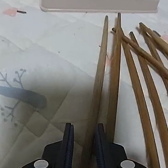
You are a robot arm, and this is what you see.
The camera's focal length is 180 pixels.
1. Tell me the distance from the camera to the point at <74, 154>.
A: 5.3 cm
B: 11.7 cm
B: 11.7 cm
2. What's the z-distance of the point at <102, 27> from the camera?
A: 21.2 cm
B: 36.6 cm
A: 21.2 cm
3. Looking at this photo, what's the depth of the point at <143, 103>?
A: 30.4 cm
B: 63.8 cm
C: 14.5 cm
C: 14.5 cm
